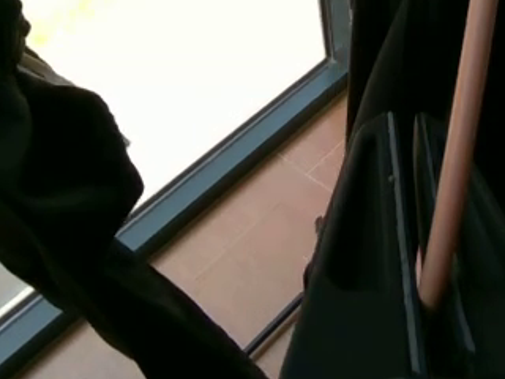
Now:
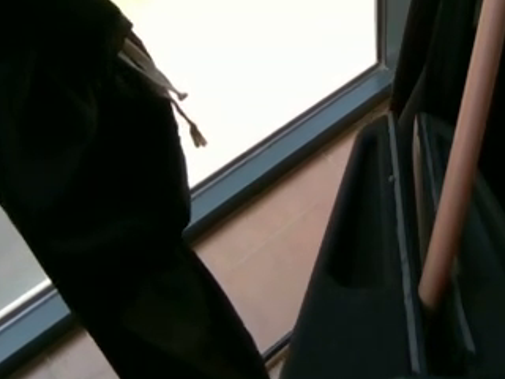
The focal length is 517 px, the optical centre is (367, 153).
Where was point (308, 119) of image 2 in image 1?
[261, 120]
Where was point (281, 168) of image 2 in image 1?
[238, 172]
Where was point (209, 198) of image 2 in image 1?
[166, 207]
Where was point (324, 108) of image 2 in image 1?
[277, 108]
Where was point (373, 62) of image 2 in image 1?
[322, 58]
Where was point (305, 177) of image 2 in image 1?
[263, 179]
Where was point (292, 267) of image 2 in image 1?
[257, 270]
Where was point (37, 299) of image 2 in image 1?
out of view
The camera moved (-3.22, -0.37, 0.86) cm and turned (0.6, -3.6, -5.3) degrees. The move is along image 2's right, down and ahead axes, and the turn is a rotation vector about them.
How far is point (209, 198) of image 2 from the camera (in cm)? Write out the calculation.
In image 1: (166, 207)
Lens distortion: small
With the camera's turn undone = (166, 207) rotated by (-0.6, 3.6, 5.3) degrees = (198, 194)
Shift in x = 198 - 209 = -11 px
Pixels from centre = 198 - 367 = -169 px
Depth = (focal length · move right - pixels from centre · move ahead) / shift = (517 · (-3.22) - (-169) · 0.86) / (-11) = (-1664.74 - (-145.34)) / (-11) = -1519.4 / (-11) = 138.1 cm
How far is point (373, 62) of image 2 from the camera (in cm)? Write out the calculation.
In image 1: (322, 58)
Lens distortion: small
With the camera's turn undone = (322, 58) rotated by (-0.6, 3.6, 5.3) degrees = (363, 62)
Shift in x = 363 - 373 = -10 px
Pixels from centre = 363 - 367 = -4 px
Depth = (focal length · move right - pixels from centre · move ahead) / shift = (517 · (-3.22) - (-4) · 0.86) / (-10) = (-1664.74 - (-3.44)) / (-10) = -1661.3 / (-10) = 166.1 cm
